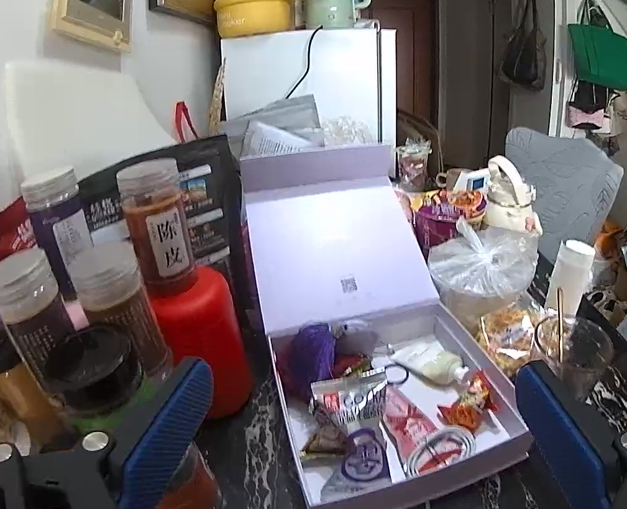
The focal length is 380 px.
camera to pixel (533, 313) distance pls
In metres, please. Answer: The camera is 0.428 metres from pixel (533, 313).
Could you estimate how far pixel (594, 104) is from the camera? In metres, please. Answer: It's roughly 1.490 metres from the lens.
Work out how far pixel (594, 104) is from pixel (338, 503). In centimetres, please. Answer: roughly 214.6 centimetres
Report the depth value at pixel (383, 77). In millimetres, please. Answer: 1024 millimetres, roughly.
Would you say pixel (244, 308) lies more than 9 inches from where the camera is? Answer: yes
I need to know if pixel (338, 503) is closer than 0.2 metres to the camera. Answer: no
